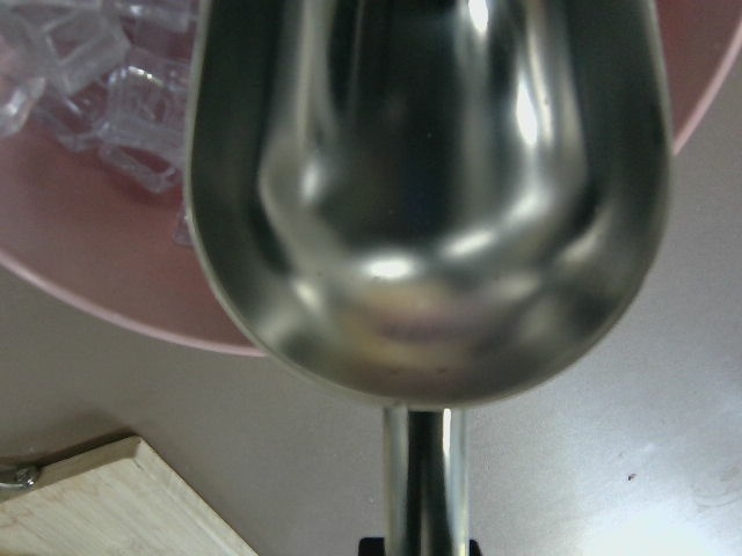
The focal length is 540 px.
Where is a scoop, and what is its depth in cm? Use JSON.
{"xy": [428, 197], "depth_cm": 12.3}
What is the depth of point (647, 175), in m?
0.12
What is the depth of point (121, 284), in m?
0.15
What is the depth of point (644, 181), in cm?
11.9
